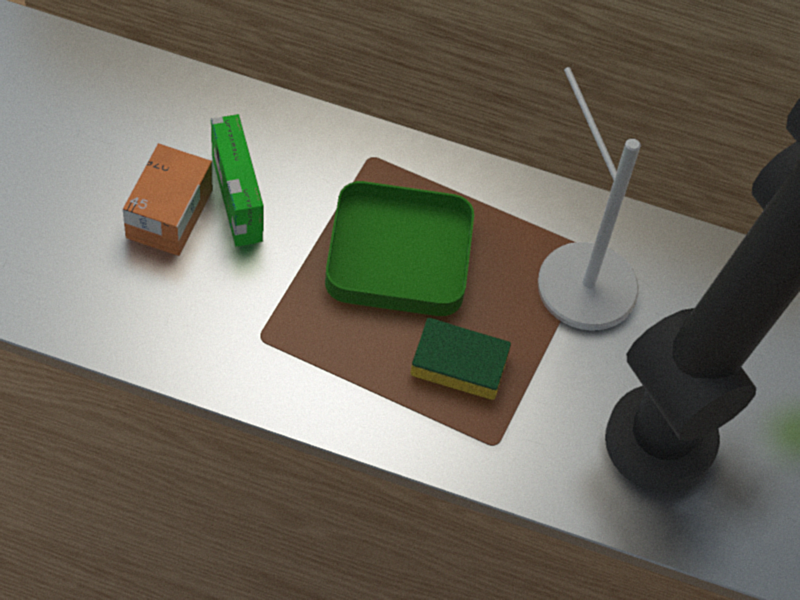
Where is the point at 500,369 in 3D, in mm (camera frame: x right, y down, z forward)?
(129, 89, 2178)

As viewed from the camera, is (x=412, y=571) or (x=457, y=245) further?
(x=412, y=571)

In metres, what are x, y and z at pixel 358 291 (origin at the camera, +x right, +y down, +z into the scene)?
(-0.054, -0.011, 2.223)

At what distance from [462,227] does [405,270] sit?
108 mm

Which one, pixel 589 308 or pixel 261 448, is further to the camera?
pixel 261 448

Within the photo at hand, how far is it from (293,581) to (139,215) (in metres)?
0.77

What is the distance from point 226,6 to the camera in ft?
9.04

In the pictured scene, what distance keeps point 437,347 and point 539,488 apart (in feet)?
0.73

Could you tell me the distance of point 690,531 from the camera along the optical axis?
2.12 meters

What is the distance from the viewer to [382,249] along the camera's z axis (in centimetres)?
229.6

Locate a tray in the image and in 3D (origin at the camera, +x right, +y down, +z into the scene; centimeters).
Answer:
(400, 248), at (0.1, -7.0, 229.9)

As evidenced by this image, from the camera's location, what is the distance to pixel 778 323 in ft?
7.51

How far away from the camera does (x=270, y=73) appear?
2860mm

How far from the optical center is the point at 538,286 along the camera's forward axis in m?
2.28

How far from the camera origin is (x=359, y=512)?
2.79m

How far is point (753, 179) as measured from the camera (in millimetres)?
2676

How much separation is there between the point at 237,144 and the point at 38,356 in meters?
0.38

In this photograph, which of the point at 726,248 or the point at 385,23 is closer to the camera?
the point at 726,248
